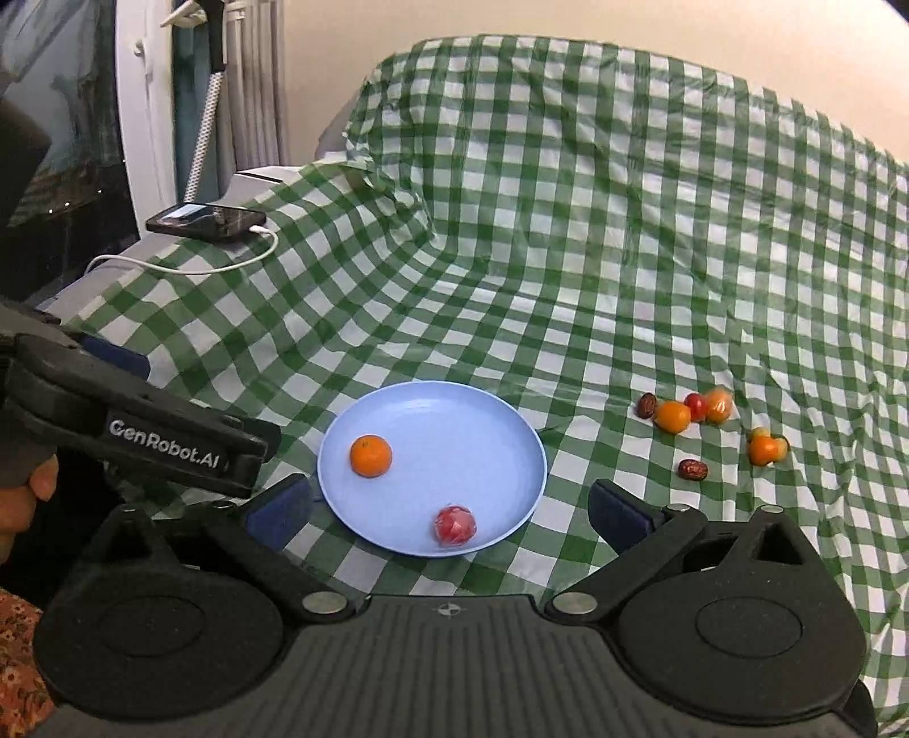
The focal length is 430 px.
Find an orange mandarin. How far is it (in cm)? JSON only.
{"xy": [370, 456], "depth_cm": 35.7}
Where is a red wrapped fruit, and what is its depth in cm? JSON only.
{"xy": [454, 525], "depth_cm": 30.9}
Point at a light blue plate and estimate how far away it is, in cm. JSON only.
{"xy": [431, 409], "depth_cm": 43.3}
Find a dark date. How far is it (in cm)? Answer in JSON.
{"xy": [692, 469], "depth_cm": 37.2}
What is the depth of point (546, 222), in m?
0.66
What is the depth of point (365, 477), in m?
0.36
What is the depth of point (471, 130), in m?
0.65
